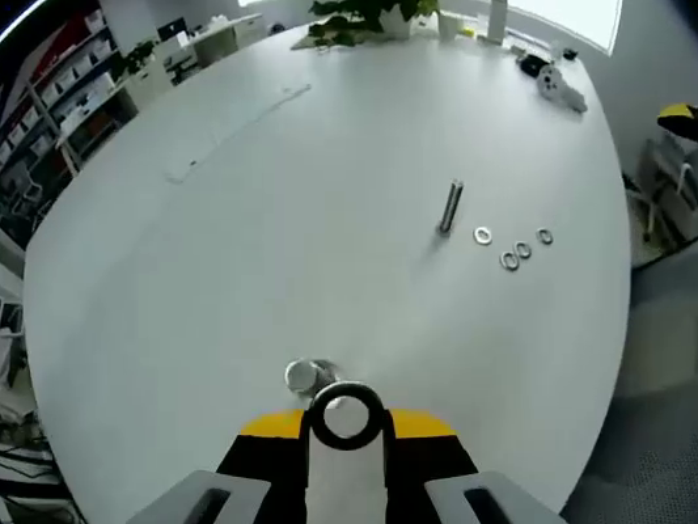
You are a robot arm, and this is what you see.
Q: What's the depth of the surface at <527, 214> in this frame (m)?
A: 0.256
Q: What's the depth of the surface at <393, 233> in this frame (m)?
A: 0.254
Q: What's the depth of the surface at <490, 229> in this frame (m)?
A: 0.248
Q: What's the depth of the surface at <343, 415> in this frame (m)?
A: 0.178
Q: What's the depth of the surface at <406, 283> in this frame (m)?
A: 0.228
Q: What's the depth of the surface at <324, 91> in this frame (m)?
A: 0.428
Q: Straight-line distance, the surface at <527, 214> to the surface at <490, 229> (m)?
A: 0.060
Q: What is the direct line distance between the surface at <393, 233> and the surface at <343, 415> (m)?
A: 0.162
